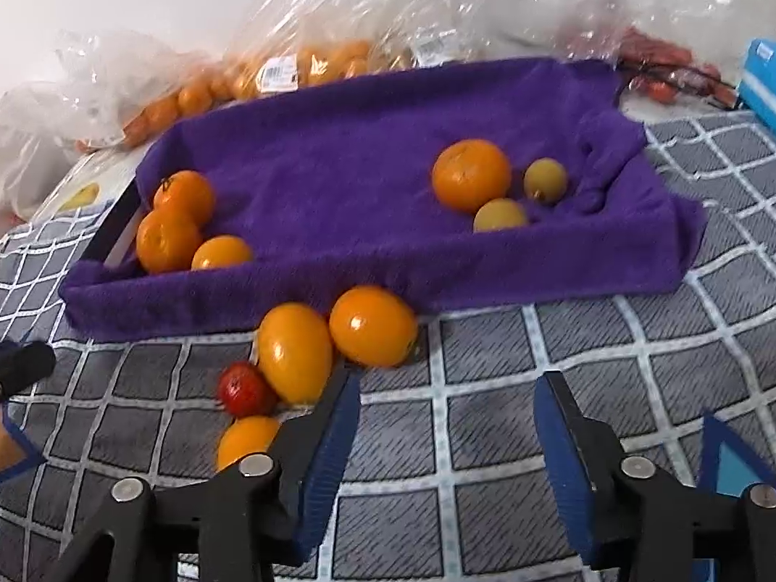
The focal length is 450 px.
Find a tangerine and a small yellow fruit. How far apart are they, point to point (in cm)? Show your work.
Tangerine: pixel (472, 171), depth ≈ 22.1 cm
Small yellow fruit: pixel (501, 214), depth ≈ 20.3 cm
Gap across the image ≈ 2.7 cm
Depth gap = 22.1 − 20.3 = 1.8 cm
Straight-line distance = √(gap across the image² + depth gap²) = √(2.7² + 1.8²) = 3.2 cm
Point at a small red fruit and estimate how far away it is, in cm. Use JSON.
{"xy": [243, 390], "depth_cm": 16.0}
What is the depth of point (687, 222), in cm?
20.9
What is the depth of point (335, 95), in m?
0.327
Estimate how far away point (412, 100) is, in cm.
33.0
